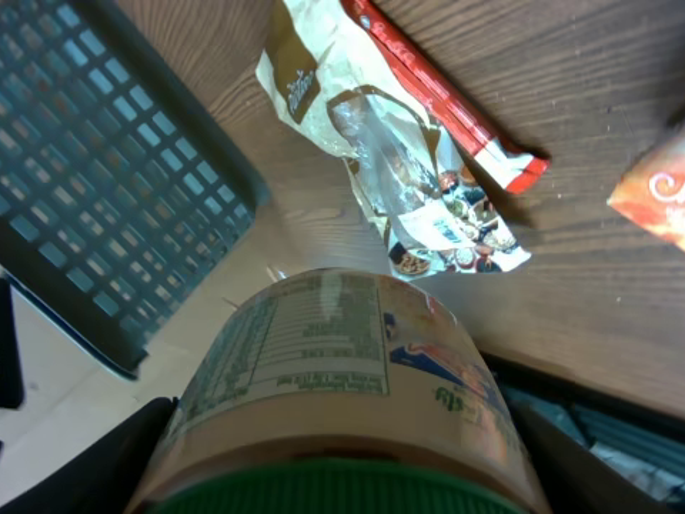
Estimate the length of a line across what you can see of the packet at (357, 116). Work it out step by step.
True size ≈ 22.8 cm
Endpoints: (269, 37), (520, 263)
Size in pixels = √((520 − 269)² + (263 − 37)²) = 338 px
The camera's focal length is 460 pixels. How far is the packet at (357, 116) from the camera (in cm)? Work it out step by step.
Distance from the camera = focal length × true size ÷ size in pixels = 460 × 22.8 ÷ 338 = 31.0 cm
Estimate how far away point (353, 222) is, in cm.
49.0
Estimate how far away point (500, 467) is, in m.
0.06
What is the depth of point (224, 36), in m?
0.40
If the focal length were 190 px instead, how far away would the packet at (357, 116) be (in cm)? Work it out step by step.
Distance from the camera = focal length × true size ÷ size in pixels = 190 × 22.8 ÷ 338 = 12.8 cm
